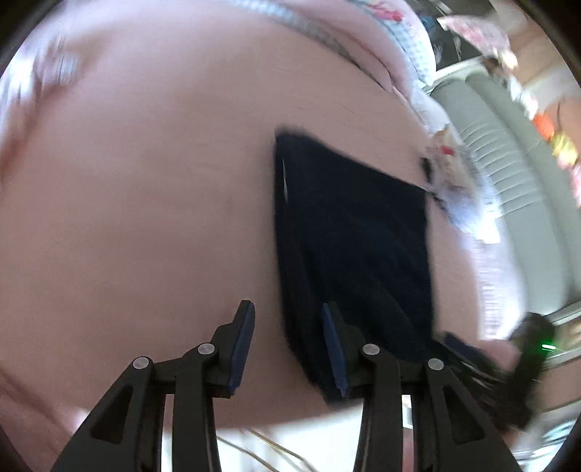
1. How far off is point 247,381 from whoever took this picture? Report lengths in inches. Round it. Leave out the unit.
5
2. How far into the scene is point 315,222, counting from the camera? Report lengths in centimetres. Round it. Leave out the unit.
20
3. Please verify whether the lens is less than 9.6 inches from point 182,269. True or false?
true
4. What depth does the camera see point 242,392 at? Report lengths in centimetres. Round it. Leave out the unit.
13
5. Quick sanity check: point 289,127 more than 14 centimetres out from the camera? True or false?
true
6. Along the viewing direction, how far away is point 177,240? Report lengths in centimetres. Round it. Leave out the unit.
15
